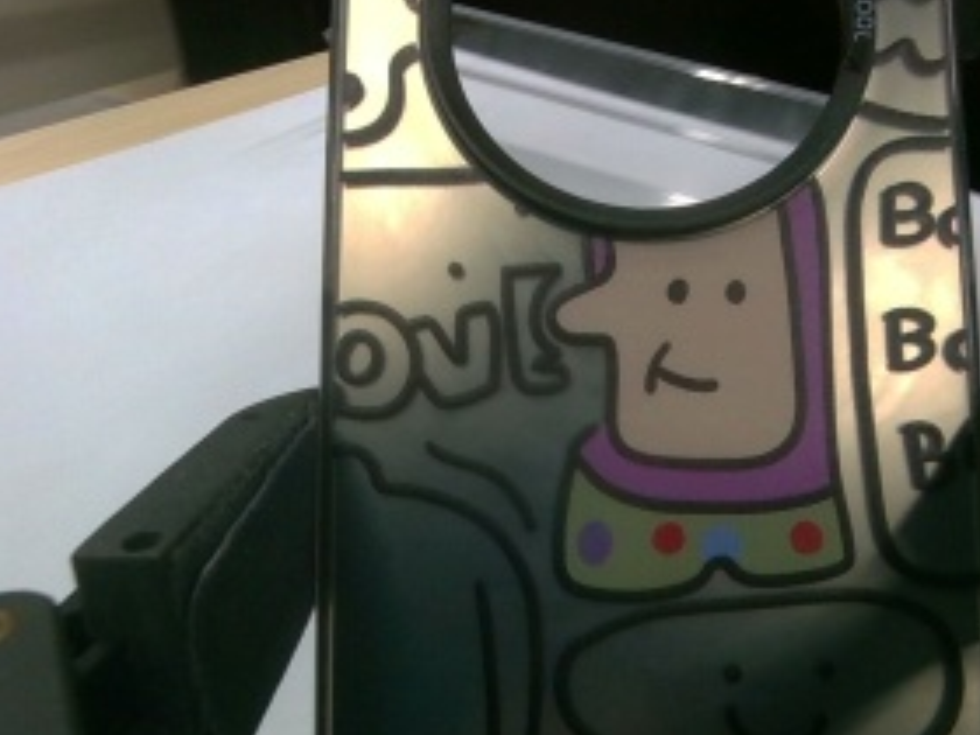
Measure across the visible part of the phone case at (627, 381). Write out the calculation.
Real size ≈ 6.8 cm
Opposite edges: (330, 381), (971, 381)
Size in pixels = 971 - 330 = 641 px
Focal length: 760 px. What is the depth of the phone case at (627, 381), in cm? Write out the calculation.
Distance = focal length × real size / size in pixels = 760 × 6.8 / 641 = 8.1 cm
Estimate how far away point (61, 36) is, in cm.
143.2
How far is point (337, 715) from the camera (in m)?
0.077
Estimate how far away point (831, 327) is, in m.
0.081
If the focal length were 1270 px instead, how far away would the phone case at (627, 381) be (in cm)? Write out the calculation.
Distance = focal length × real size / size in pixels = 1270 × 6.8 / 641 = 13.5 cm
